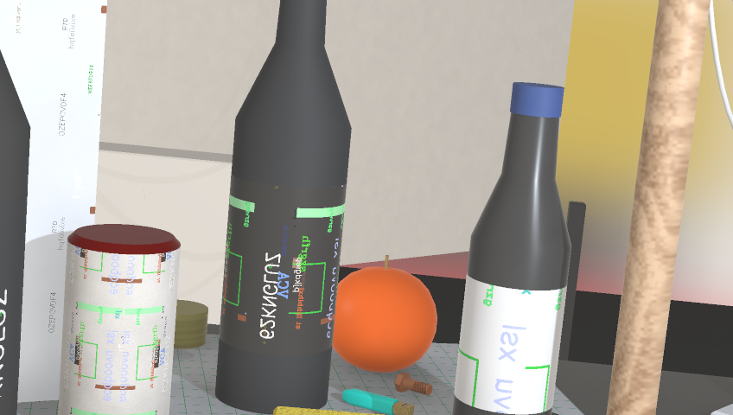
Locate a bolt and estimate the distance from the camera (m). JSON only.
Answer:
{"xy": [411, 385], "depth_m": 0.937}

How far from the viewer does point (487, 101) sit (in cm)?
586.1

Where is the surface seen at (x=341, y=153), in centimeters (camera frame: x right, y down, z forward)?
(-1.6, -3.5, 86.2)

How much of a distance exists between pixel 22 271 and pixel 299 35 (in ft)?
0.76

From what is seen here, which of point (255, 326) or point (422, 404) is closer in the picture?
point (255, 326)

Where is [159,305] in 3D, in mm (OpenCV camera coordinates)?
(-120, 57, 782)

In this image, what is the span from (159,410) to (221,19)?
161.55 inches

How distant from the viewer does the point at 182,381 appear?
3.026 feet

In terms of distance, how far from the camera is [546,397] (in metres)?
0.80

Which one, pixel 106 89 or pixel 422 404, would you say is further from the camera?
pixel 106 89

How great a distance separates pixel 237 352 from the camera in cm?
87.2

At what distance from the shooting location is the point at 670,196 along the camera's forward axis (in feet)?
2.35

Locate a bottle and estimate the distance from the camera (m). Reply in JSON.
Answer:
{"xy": [517, 271], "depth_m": 0.775}

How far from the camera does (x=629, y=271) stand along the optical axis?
730mm

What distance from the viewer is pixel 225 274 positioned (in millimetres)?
882

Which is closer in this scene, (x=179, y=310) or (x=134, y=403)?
(x=134, y=403)

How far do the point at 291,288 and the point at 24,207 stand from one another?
192mm

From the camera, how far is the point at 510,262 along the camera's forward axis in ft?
2.54

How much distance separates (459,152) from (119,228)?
5.03 metres
